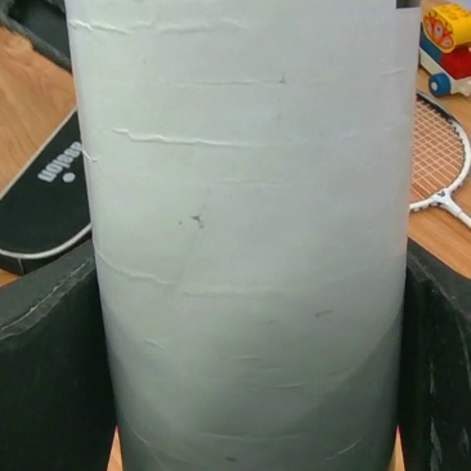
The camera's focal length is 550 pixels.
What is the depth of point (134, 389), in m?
0.095
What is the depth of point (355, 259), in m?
0.085
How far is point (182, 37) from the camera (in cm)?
7.1
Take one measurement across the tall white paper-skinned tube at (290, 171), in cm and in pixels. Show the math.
True span ≈ 5.2 cm
Edge pixels: (86, 171), (409, 171)
Span in pixels = 409 - 86 = 323 px
